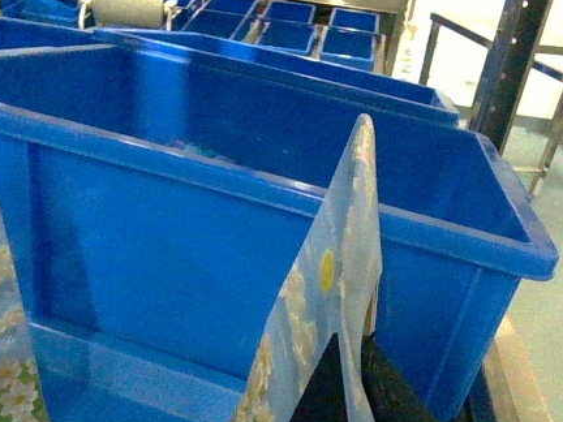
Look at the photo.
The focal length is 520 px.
Along the camera's viewing axis, the spot at pixel x=64, y=370 is thirty-eight centimetres out.
A straight line from the big blue bin @ x=269, y=179 to the spot at pixel x=524, y=404 would be twenty-seven centimetres long.
The image puts the spot at pixel x=484, y=253 at a depth of twenty-eight centimetres.
In this photo, of the spot at pixel x=524, y=404 and the big blue bin @ x=269, y=179, the one closer to the camera is the big blue bin @ x=269, y=179.
From where the picture was taken, the spot at pixel x=175, y=239 is about thirty-four centimetres away.
The range from the camera to the spot at pixel x=187, y=132 is seventy centimetres.
From where the picture was taken, the spot at pixel x=52, y=220 is about thirty-six centimetres away.
